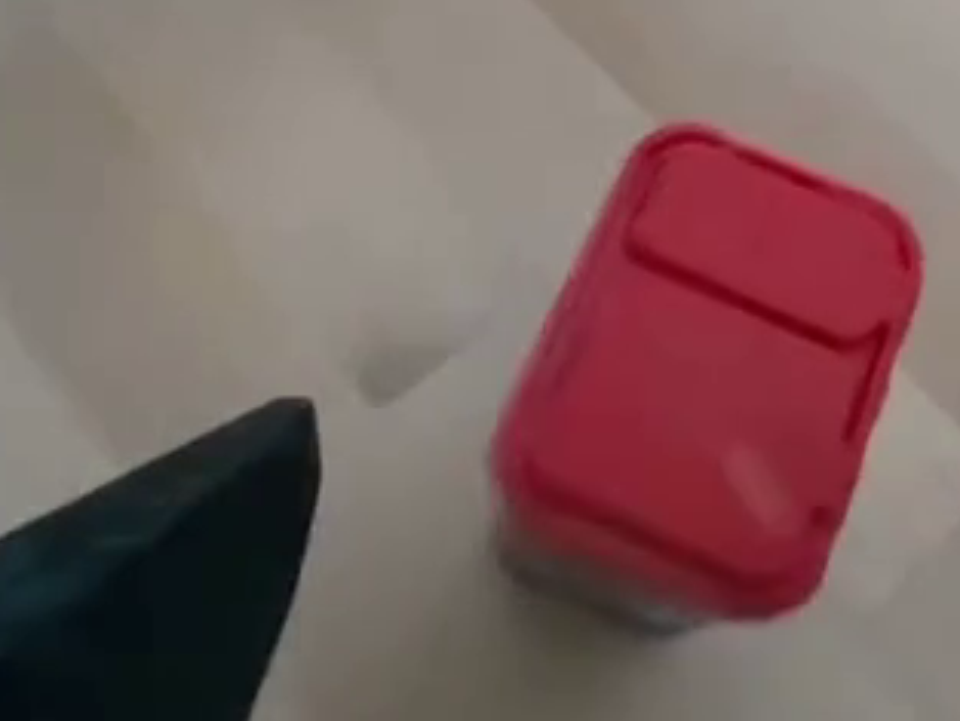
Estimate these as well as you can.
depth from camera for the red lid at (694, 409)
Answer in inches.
Roughly 5.5 in.
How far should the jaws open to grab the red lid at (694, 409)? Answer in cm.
Roughly 4.7 cm.
